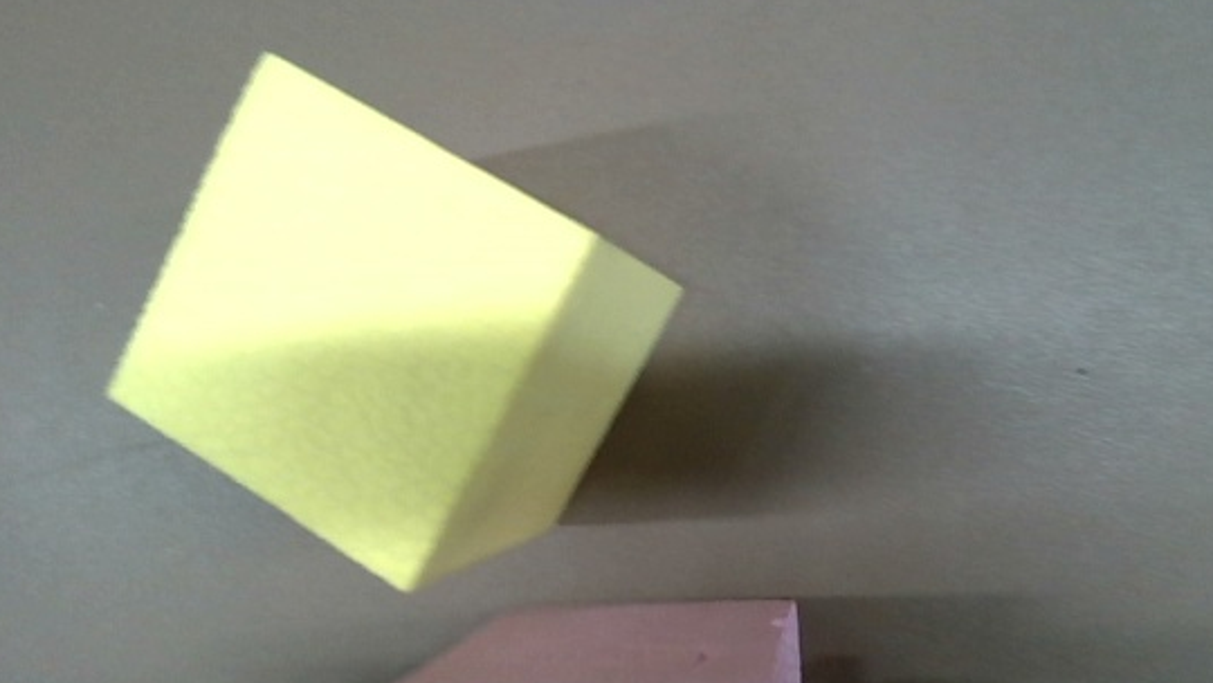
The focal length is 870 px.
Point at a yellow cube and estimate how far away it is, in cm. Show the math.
Position in the image: (400, 347)
Endpoints: (285, 511), (475, 169)
Size in pixels = √((475 - 285)² + (511 - 169)²) = 391 px
Real size ≈ 6.0 cm
Depth = focal length × real size / size in pixels = 870 × 6.0 / 391 = 13.4 cm
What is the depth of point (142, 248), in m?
0.203
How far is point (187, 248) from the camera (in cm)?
13.3
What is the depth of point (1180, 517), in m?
0.166
